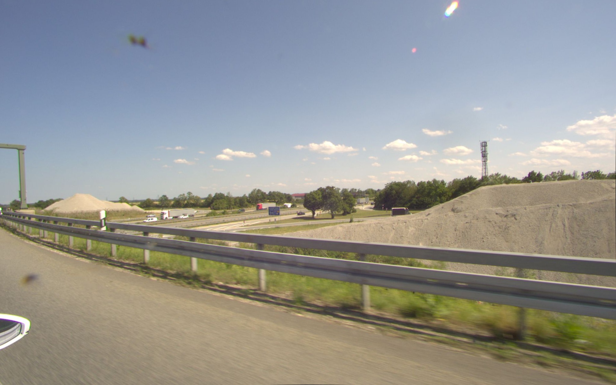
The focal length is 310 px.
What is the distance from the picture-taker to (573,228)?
27380mm

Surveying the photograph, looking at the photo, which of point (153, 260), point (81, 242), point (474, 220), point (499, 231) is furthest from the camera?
point (474, 220)

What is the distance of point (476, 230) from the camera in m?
32.1

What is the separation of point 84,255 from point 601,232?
3480 centimetres

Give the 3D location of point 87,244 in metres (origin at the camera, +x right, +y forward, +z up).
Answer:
(-7.37, 10.50, -1.48)

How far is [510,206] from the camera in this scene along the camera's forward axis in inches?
1510

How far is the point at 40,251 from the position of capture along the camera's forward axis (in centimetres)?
1015

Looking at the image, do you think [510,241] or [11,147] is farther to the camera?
[11,147]

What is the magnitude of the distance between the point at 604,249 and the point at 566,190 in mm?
14765

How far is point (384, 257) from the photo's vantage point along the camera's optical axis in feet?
106

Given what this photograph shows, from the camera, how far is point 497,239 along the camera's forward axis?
29962mm

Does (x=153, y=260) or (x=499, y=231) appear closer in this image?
(x=153, y=260)

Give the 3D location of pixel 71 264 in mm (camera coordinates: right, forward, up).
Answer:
(-5994, 7964, -1608)

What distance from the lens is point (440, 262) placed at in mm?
30517

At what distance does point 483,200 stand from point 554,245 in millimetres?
14605

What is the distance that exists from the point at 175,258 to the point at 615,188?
46.8 m

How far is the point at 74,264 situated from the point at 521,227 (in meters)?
34.2

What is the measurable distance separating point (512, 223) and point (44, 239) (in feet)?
118

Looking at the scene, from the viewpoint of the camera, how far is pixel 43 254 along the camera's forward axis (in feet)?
31.2

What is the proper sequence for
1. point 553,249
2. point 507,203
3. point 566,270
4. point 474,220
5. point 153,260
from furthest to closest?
point 507,203 → point 474,220 → point 553,249 → point 566,270 → point 153,260

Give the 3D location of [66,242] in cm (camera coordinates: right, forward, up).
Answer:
(-937, 1220, -163)

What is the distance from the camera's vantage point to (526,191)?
128 feet

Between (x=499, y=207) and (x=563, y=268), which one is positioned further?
(x=499, y=207)
